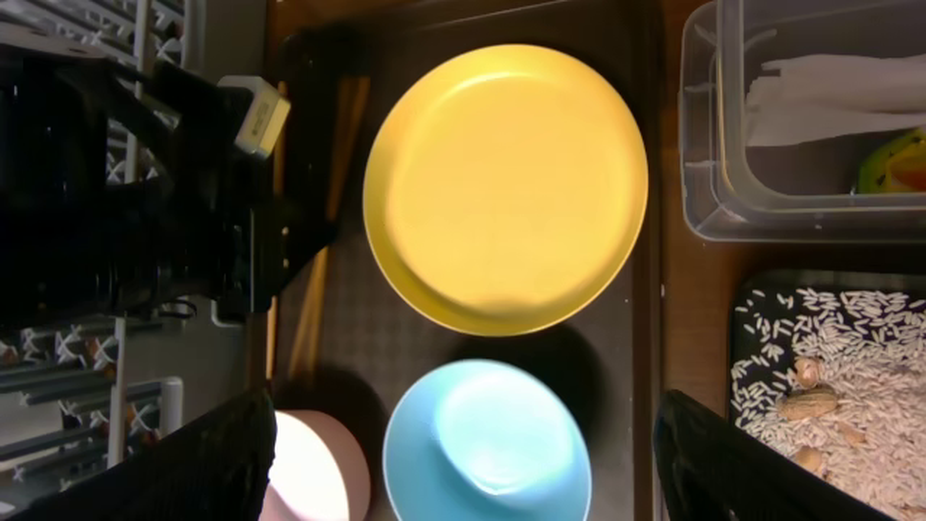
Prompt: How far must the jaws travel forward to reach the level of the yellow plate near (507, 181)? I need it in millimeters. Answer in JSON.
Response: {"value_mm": 230}

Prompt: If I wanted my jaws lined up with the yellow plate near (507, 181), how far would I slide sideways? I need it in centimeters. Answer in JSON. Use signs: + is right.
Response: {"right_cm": 3.0}

